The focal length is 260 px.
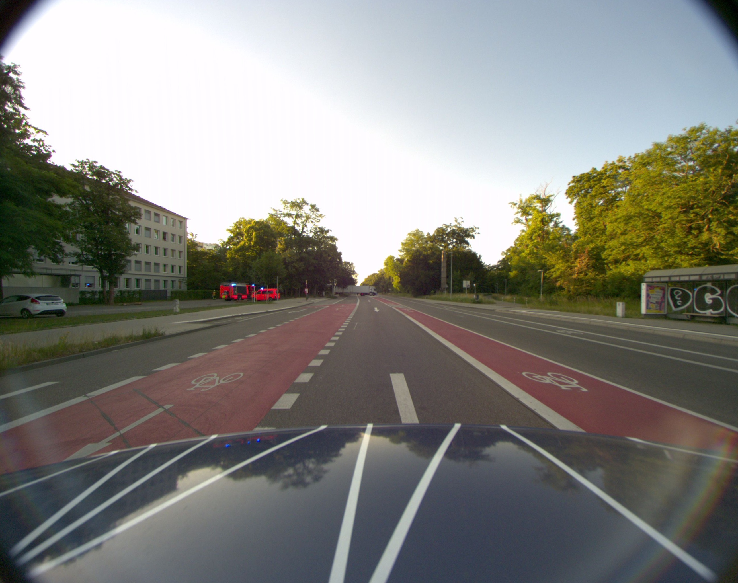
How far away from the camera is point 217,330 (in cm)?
1212

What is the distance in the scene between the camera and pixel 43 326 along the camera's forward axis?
40.1ft

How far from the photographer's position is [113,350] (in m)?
7.70

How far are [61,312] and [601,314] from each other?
3553 centimetres

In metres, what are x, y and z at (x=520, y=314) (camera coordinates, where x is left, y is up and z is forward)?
(-11.63, -1.58, 20.10)

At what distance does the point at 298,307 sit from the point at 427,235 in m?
53.4

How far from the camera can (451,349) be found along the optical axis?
24.2 feet

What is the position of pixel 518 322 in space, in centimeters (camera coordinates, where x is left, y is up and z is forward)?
(-838, -159, 1472)

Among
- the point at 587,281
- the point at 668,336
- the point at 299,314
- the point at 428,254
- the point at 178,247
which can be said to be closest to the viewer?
the point at 668,336

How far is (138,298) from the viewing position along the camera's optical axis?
3723cm

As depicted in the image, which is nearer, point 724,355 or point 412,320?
point 724,355

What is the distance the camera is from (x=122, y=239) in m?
30.4

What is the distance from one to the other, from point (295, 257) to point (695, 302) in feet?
174

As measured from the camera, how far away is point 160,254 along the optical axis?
50753 millimetres

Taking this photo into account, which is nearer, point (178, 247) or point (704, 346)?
point (704, 346)

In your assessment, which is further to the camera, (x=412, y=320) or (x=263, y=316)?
(x=263, y=316)

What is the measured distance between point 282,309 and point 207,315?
7.53 metres

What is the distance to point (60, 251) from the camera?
25429 millimetres

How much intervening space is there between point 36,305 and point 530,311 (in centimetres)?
3390

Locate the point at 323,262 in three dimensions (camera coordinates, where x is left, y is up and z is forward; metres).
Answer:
(10.06, 6.76, 55.29)

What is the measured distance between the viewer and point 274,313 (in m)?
21.4

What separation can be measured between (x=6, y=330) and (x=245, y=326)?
9344 millimetres

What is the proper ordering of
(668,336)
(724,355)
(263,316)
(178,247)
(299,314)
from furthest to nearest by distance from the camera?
1. (178,247)
2. (299,314)
3. (263,316)
4. (668,336)
5. (724,355)
